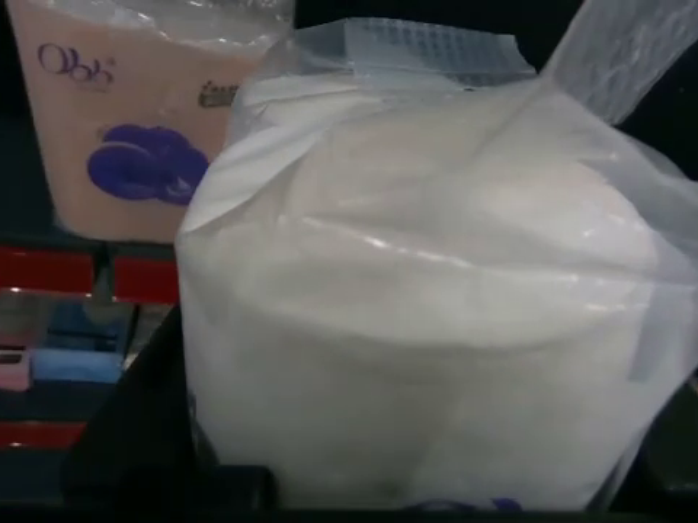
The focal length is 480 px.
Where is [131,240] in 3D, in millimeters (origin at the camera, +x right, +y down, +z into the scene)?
(-165, -16, 357)

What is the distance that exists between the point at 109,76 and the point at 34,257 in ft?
0.591

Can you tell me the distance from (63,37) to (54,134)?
0.066 metres

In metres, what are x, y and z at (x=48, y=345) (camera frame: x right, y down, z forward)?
(-0.425, 0.119, 0.665)

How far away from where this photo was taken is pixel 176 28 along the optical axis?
240 millimetres

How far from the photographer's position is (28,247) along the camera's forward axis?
35.4cm

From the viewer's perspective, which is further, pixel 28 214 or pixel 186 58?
pixel 28 214

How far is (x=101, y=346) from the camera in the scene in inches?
26.94

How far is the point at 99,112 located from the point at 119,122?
0.012m

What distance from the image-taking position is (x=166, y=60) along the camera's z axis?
0.250 meters

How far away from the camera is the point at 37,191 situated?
14.76 inches

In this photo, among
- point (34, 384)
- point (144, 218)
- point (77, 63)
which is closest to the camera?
point (77, 63)

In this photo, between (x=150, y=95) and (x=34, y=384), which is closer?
(x=150, y=95)

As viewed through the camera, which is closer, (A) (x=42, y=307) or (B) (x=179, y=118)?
(B) (x=179, y=118)

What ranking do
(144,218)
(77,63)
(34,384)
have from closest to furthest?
(77,63) → (144,218) → (34,384)

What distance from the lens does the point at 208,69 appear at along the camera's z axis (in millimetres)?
257

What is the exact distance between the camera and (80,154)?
293mm

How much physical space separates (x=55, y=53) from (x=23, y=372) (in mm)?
567

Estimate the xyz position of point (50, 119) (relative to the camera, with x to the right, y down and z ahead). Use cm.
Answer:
(-17.3, -8.2, 27.2)

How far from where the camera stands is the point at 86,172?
11.96 inches

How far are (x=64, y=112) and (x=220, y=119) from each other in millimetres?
87

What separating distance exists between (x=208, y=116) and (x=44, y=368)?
1.856 feet

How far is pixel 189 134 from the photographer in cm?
28.7
